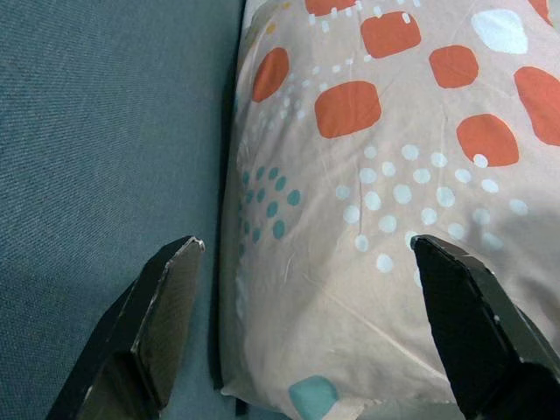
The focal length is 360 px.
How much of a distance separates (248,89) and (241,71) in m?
0.03

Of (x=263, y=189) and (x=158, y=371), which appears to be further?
(x=263, y=189)

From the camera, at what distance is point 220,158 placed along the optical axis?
43.1cm

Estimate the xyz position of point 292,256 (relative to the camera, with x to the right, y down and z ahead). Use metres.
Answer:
(0.006, 0.036, 0.286)

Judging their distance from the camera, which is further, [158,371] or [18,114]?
[18,114]

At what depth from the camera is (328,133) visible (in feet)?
1.04

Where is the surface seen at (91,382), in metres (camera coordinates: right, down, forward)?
(-0.033, 0.030, 0.061)

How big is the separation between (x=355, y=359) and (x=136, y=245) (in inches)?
6.59

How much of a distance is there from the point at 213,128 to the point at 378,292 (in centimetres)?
25.4

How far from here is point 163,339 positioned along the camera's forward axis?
80mm

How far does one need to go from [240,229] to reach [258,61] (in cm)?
19.0

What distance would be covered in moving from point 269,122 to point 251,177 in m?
0.06

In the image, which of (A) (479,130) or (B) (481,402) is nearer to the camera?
(B) (481,402)

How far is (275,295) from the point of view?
283 millimetres

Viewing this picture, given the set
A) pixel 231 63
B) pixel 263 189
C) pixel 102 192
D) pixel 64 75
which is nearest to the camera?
pixel 64 75

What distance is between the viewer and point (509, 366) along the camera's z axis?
0.218ft

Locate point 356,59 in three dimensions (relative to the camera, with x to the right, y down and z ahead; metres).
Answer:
(0.068, -0.146, 0.340)

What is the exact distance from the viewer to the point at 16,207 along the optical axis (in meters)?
0.12

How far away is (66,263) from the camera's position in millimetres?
150

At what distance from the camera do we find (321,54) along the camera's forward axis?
355mm

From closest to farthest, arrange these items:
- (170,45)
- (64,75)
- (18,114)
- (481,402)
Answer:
(481,402) → (18,114) → (64,75) → (170,45)

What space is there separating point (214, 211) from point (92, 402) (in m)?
0.34

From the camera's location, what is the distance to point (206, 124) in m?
0.37
